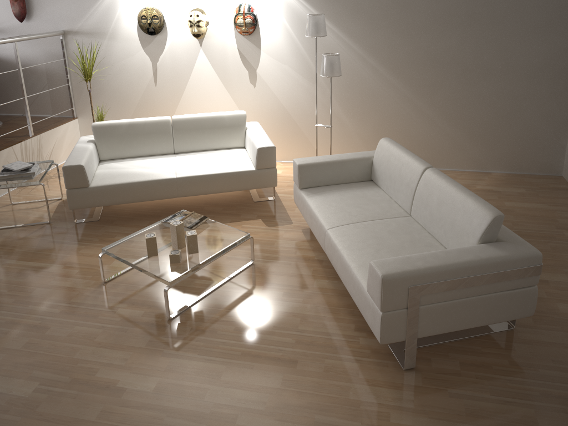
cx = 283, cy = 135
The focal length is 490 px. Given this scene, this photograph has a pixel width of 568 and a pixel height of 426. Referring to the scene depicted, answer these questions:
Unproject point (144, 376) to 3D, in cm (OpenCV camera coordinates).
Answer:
(-72, 125, 251)

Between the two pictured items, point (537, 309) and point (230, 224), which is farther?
point (230, 224)

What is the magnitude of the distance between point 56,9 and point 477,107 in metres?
4.78

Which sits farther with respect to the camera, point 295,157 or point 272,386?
point 295,157

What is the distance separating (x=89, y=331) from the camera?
9.36 feet

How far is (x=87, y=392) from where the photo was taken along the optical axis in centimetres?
242

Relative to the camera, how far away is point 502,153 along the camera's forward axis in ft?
16.5

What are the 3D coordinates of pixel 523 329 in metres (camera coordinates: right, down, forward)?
(1.37, 1.11, 2.78)

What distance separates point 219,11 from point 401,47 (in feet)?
6.41

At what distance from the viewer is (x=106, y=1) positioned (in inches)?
214

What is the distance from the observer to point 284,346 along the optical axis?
8.84 feet

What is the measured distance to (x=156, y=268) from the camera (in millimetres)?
3033

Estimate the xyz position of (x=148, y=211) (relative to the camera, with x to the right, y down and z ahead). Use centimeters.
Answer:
(-122, 69, 439)

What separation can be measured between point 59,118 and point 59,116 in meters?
0.09

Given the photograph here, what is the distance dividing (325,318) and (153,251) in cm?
117

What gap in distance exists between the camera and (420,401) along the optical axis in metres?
2.31

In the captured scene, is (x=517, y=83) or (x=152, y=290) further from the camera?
(x=517, y=83)

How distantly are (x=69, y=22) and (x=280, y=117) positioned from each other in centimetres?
270

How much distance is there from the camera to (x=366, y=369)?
8.27 ft

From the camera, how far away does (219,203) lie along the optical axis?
453cm

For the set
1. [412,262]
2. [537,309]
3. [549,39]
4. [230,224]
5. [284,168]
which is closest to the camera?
[412,262]

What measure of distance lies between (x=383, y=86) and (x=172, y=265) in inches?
117

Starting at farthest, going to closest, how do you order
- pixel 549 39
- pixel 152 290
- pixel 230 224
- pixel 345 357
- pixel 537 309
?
1. pixel 549 39
2. pixel 230 224
3. pixel 152 290
4. pixel 537 309
5. pixel 345 357
